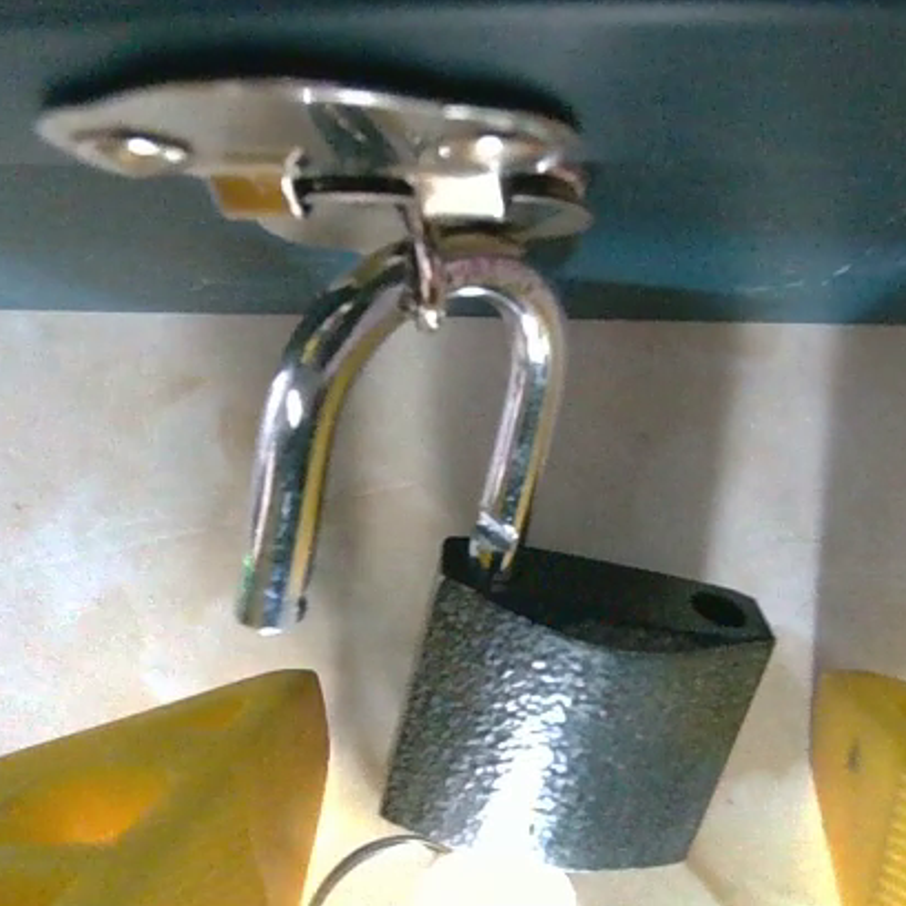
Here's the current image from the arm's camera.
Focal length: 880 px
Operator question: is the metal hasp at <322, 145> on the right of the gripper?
no
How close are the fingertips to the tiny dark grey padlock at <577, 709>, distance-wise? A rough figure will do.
Around 2 centimetres, I'd say.
